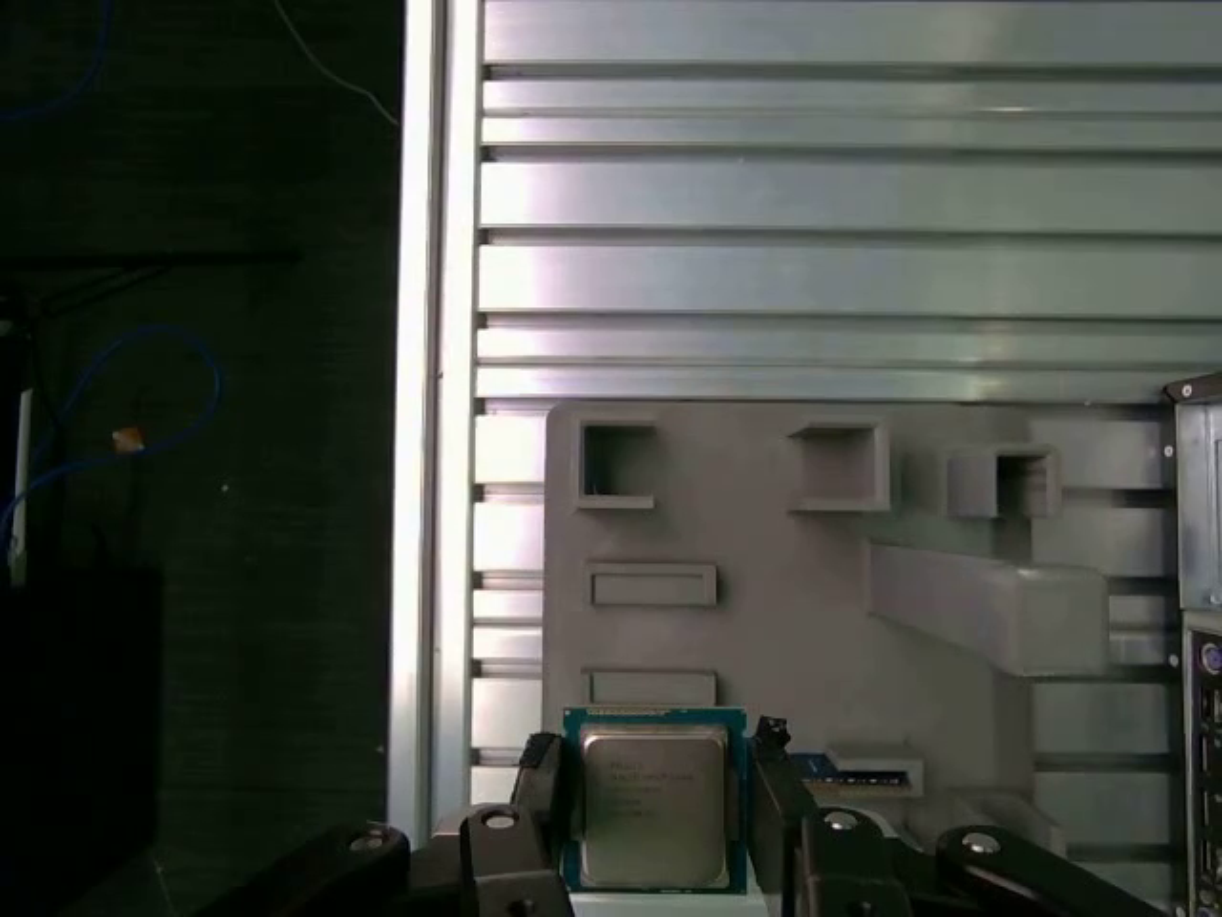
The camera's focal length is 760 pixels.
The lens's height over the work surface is 34.9cm.
